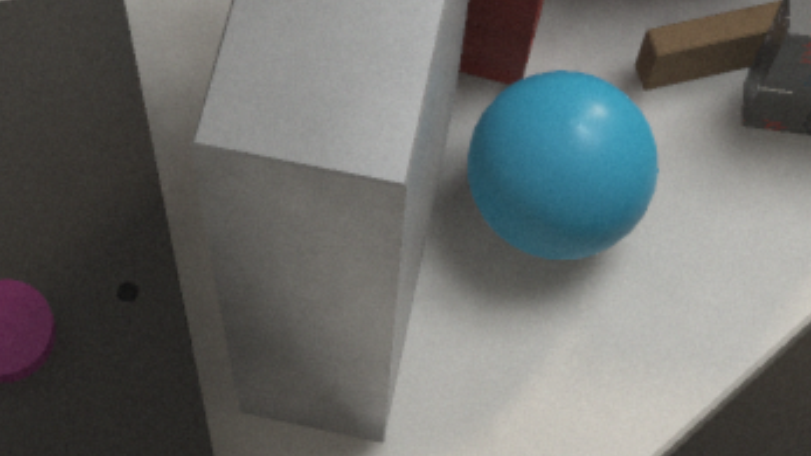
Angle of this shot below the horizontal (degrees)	67
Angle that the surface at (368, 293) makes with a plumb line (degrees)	0
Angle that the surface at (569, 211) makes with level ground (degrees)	54
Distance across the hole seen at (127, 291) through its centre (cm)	0.8
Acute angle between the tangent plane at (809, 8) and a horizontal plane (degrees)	0
